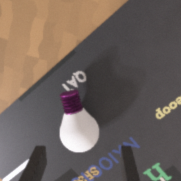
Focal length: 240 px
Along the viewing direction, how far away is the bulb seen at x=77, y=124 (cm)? 20.0 cm
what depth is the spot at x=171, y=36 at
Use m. 0.205 m
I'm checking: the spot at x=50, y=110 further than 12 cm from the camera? Yes
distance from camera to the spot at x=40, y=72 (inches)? 8.8 in
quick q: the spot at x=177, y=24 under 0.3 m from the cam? Yes
